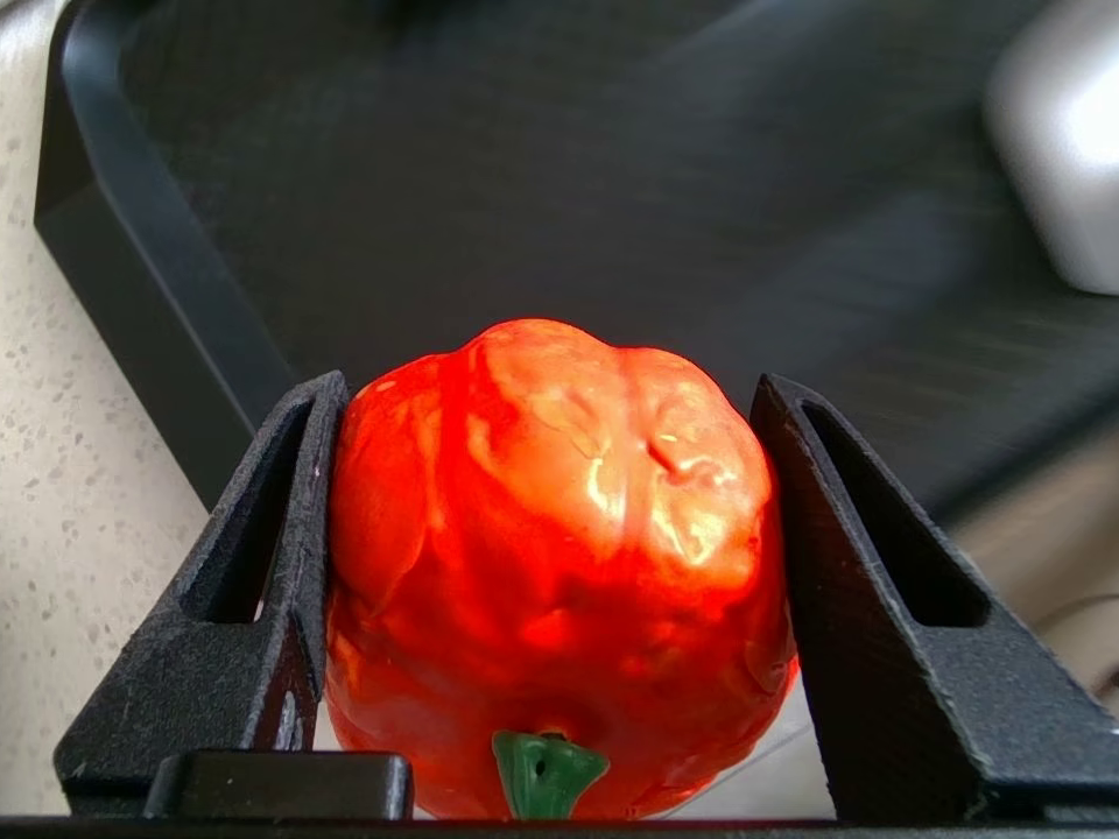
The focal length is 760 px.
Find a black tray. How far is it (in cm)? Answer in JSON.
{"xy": [691, 173], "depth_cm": 24.9}
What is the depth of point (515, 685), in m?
0.089
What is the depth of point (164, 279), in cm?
23.4
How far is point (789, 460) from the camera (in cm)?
10.1
